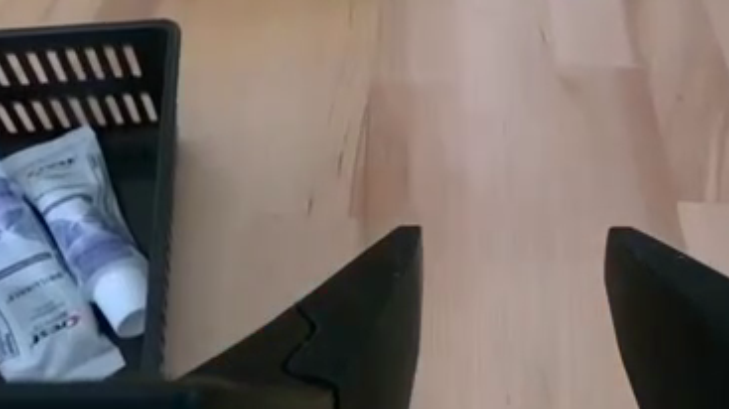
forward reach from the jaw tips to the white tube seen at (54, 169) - 5 inches
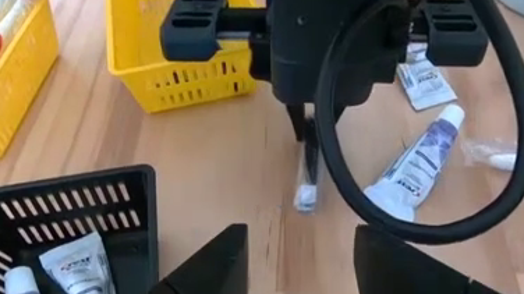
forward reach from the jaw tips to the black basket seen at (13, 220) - 6 inches
